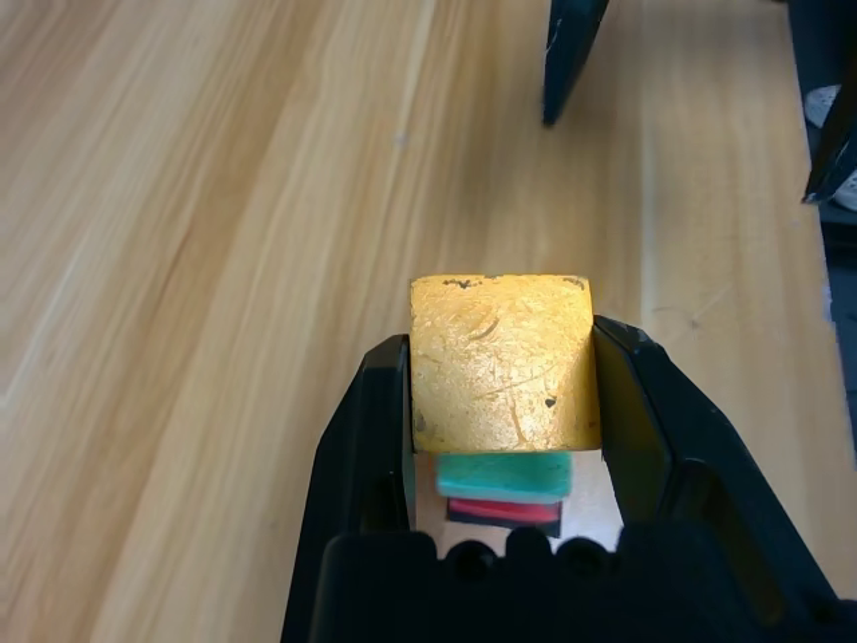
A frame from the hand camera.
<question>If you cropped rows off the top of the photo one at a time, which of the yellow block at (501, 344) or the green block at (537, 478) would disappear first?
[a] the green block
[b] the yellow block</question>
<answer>[b]</answer>
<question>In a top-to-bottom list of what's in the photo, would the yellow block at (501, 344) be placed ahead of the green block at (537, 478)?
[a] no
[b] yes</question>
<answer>[b]</answer>
